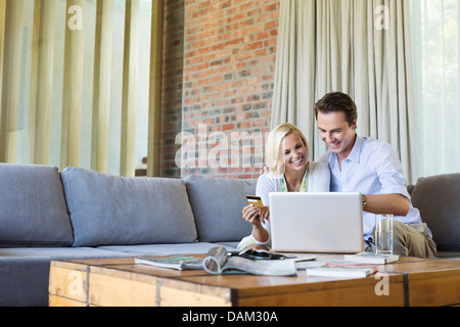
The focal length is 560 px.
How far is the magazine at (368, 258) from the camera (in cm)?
161.6
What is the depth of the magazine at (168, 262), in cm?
143.2
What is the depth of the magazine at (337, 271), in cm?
125.1
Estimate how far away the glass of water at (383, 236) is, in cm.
172.9
